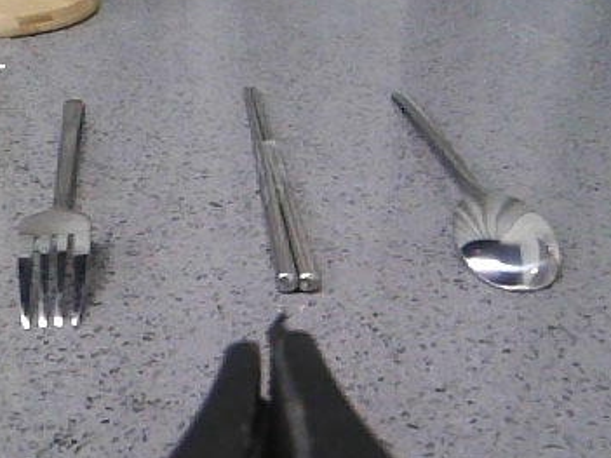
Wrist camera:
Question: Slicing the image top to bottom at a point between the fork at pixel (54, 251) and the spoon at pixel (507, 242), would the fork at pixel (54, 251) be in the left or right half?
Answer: left

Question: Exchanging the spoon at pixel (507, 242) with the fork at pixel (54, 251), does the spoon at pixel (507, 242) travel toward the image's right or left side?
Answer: left

